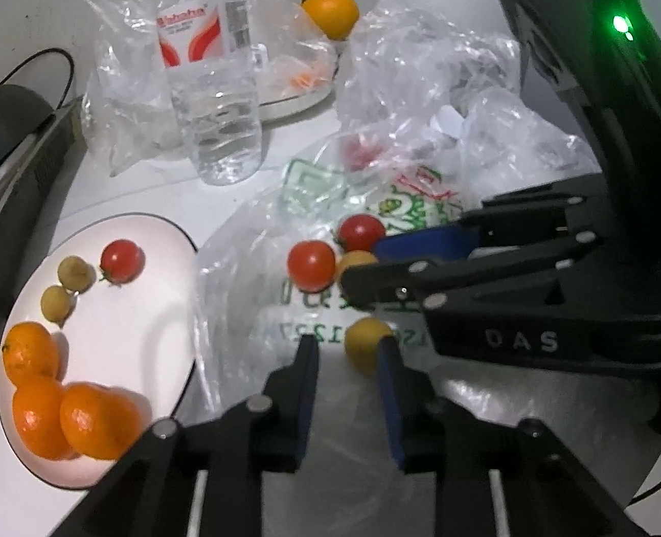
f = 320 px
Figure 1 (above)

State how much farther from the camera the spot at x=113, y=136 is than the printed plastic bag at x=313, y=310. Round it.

by 3 inches

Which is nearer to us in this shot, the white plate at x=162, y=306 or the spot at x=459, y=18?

Should be the white plate at x=162, y=306.

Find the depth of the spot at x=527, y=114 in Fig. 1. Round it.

The camera is 7 inches from the spot at x=527, y=114 in Fig. 1.

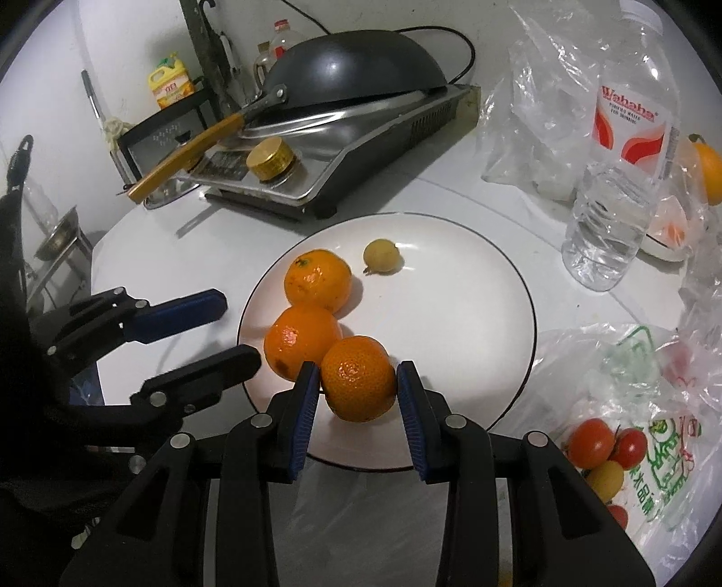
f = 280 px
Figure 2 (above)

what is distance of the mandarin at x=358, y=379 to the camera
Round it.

Close to 4 inches.

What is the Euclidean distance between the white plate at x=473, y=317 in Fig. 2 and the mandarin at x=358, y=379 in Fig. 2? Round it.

Roughly 4 inches in a straight line.

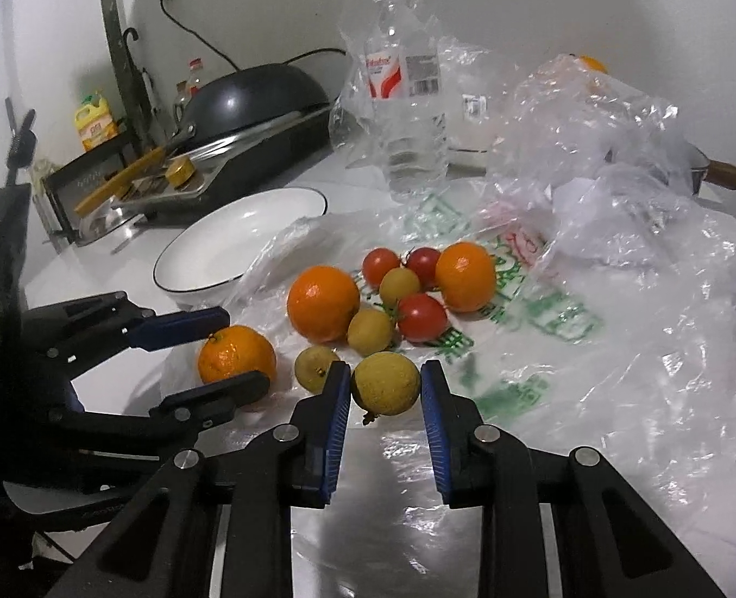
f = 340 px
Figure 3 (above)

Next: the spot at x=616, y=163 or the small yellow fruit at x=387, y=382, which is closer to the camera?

The small yellow fruit at x=387, y=382 is the nearer one.

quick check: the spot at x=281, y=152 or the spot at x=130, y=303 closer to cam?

The closer one is the spot at x=130, y=303.

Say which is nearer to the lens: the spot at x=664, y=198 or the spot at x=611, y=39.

That's the spot at x=664, y=198.

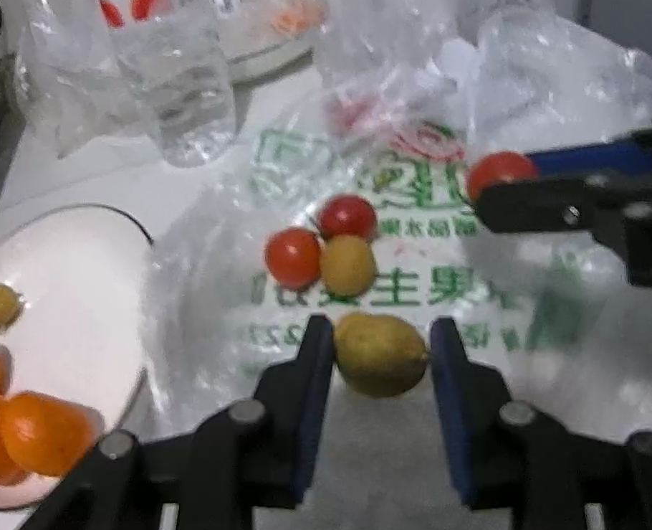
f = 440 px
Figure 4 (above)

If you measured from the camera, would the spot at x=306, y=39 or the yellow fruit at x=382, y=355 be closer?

That would be the yellow fruit at x=382, y=355.

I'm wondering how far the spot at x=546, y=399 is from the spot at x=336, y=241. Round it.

Roughly 4 inches.

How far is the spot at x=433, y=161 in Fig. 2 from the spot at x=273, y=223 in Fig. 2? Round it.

It comes to 9 inches.

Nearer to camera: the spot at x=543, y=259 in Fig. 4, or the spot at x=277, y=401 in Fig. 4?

The nearer one is the spot at x=277, y=401 in Fig. 4.

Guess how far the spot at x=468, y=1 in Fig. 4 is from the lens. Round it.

About 8 inches.

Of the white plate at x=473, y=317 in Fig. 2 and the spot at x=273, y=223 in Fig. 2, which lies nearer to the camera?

The white plate at x=473, y=317 in Fig. 2 is nearer the lens.

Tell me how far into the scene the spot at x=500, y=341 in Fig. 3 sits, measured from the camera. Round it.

Its depth is about 7 inches.

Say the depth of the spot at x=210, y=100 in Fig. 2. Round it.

Somewhere near 27 inches.

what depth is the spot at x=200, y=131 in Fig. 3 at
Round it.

The camera is 17 inches from the spot at x=200, y=131 in Fig. 3.

